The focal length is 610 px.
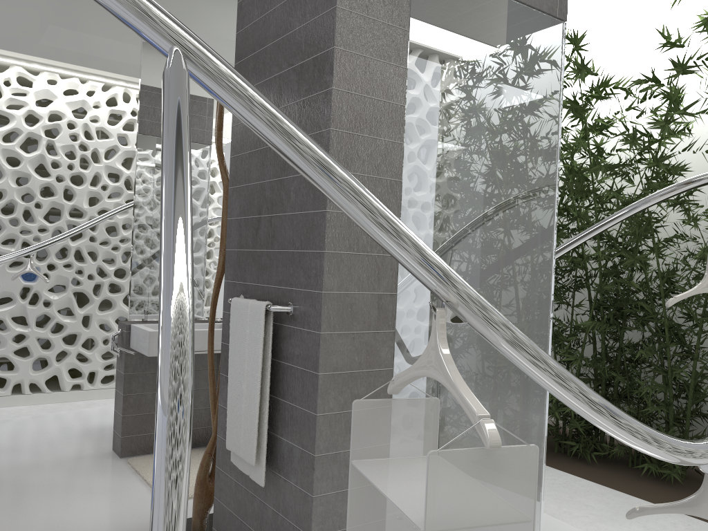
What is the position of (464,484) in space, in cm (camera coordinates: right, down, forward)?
(17, 34, 97)

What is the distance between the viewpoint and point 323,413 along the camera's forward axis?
2010 millimetres

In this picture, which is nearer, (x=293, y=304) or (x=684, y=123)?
(x=293, y=304)

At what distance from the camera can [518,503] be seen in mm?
998

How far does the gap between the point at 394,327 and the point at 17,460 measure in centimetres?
287

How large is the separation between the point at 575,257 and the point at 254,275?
3.66 metres

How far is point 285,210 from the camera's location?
7.30 ft

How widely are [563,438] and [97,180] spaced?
5061mm

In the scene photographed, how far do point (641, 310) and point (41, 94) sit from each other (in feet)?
18.6

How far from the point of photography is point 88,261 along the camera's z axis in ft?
19.5

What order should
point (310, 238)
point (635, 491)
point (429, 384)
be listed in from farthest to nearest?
point (635, 491) → point (429, 384) → point (310, 238)

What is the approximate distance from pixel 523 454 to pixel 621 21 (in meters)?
5.75

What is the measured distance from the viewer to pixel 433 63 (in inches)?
88.4

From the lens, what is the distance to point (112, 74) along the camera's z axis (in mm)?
5878

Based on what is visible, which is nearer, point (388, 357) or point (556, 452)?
point (388, 357)

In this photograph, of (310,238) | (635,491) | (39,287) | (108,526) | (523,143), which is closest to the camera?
(310,238)

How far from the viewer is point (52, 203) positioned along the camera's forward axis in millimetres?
5779

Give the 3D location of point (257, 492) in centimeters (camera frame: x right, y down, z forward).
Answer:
(-36, 86, 232)

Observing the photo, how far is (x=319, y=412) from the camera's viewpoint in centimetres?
200

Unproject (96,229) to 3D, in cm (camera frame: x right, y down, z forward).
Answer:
(-253, -36, 603)

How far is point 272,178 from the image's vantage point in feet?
7.61

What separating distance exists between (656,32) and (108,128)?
16.9 ft
